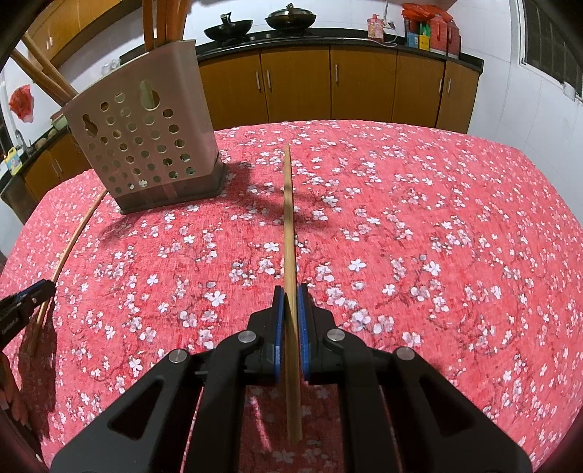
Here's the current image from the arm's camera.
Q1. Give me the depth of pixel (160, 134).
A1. 14.6 centimetres

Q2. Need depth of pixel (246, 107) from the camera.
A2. 113.6 centimetres

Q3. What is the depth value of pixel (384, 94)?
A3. 109.4 centimetres

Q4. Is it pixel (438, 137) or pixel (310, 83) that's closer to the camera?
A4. pixel (438, 137)

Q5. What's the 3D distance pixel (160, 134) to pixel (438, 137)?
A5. 37.0 centimetres

